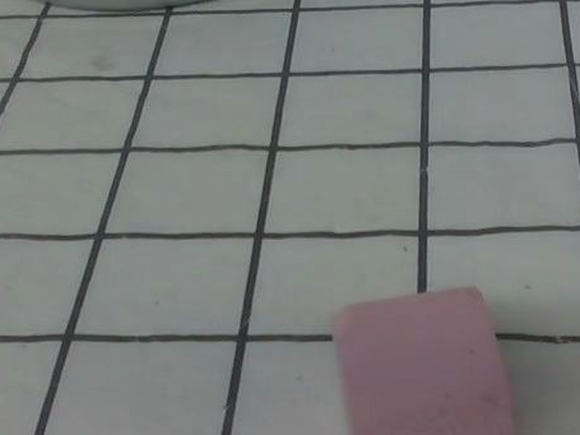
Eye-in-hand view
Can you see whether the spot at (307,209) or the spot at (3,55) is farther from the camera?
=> Depth comparison of the spot at (307,209) and the spot at (3,55): the farther is the spot at (3,55).
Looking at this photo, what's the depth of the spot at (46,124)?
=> From the lens, the spot at (46,124) is about 39.0 cm away.
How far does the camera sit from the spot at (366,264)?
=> The z-distance from the camera to the spot at (366,264) is 32.6 cm.
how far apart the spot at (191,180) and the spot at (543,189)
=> Taking depth into account, the spot at (191,180) and the spot at (543,189) are 10.8 cm apart.
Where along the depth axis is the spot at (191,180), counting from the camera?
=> The estimated depth of the spot at (191,180) from the camera is 36.1 cm.
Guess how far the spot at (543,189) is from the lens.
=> In camera coordinates, the spot at (543,189) has a depth of 34.1 cm.
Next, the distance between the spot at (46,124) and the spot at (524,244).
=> The straight-line distance between the spot at (46,124) and the spot at (524,244) is 16.6 cm.
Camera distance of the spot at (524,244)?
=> The range from the camera to the spot at (524,244) is 32.5 cm.
